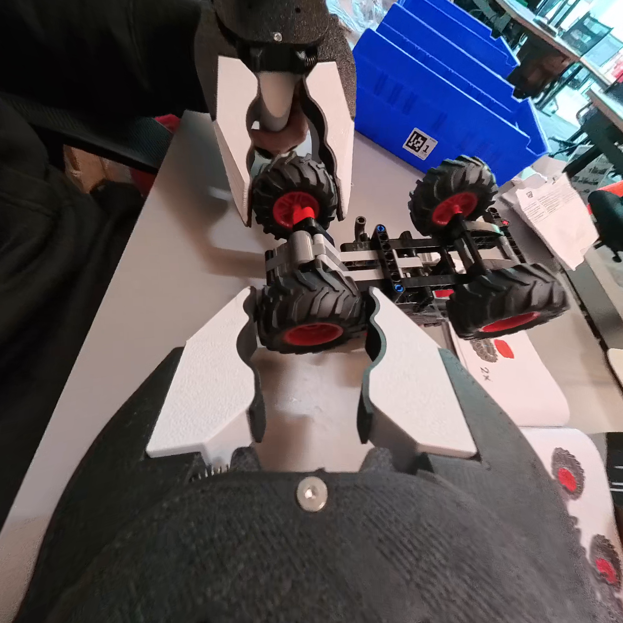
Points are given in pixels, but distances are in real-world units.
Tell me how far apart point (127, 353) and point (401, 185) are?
38.7cm

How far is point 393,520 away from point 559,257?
500mm

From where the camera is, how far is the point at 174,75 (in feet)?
0.807

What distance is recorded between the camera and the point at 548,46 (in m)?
2.379

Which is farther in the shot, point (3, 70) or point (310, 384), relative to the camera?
point (3, 70)

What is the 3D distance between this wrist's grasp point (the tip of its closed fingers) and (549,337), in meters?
0.357

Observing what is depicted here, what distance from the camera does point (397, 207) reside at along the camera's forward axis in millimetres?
348

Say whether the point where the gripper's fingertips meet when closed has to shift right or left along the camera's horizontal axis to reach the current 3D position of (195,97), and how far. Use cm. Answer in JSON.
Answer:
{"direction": "left", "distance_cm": 11.6}

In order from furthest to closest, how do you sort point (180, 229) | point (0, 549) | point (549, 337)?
point (549, 337)
point (180, 229)
point (0, 549)

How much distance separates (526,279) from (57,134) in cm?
42.0

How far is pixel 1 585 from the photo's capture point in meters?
0.110

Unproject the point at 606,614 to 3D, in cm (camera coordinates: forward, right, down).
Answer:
(19.5, 22.1, 22.6)

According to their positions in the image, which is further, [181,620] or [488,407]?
[488,407]

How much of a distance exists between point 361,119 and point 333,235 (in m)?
0.234

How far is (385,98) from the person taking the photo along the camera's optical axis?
353mm

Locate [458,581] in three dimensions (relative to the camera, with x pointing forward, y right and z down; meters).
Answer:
(0.040, 0.023, 0.041)

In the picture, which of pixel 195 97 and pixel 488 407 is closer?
pixel 488 407

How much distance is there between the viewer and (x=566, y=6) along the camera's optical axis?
107.89 inches

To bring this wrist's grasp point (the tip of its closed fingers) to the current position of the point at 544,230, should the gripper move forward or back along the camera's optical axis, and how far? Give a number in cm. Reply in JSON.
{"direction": "forward", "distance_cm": 23.7}

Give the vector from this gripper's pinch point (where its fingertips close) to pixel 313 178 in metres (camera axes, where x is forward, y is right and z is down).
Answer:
(0.000, 0.001, -0.063)

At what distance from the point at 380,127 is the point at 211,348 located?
1.417 ft

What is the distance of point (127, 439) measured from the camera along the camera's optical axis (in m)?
0.062

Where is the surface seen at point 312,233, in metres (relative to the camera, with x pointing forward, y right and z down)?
(0.155, 0.001, -0.046)

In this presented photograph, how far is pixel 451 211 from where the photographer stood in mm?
179

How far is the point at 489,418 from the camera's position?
68mm

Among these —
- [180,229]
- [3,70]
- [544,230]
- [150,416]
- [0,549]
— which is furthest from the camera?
[544,230]
